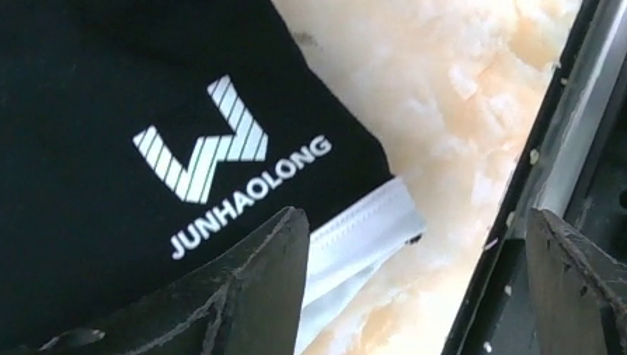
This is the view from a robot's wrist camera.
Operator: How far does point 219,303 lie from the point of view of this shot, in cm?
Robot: 9.2 cm.
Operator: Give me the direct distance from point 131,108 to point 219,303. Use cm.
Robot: 11.3 cm.
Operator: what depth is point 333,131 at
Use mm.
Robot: 192 mm.
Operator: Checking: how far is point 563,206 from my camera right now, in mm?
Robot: 204 mm.
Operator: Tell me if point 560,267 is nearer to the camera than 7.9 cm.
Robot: Nope.
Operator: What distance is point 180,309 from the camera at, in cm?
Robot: 9.0 cm.
